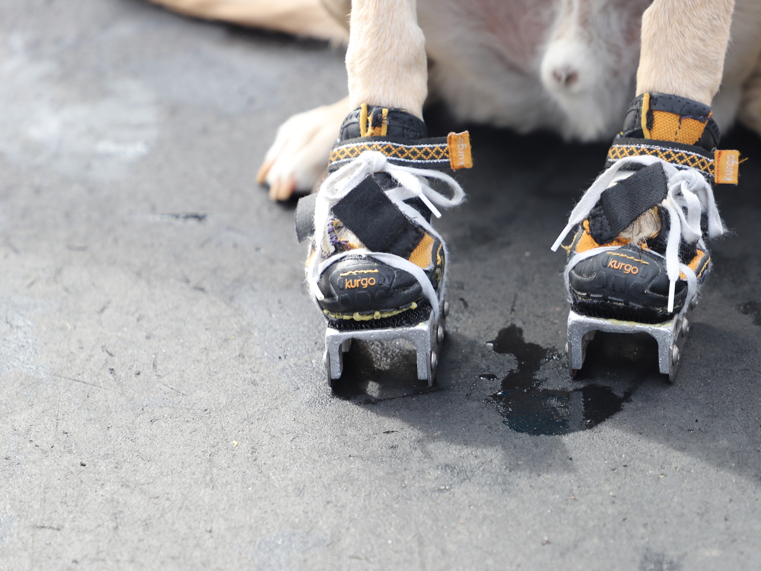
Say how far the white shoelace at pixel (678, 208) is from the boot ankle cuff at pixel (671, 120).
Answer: 5.2 cm
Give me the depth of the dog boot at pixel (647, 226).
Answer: 67.7 cm
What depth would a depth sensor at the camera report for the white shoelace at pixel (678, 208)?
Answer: 66.9 cm
